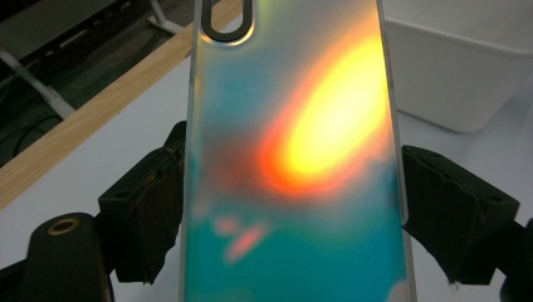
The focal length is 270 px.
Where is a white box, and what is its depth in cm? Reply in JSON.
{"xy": [461, 40], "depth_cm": 18.2}
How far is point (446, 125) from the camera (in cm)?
24.6
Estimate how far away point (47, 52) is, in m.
1.665
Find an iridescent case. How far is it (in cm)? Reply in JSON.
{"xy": [293, 238], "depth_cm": 7.8}
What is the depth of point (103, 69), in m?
1.554
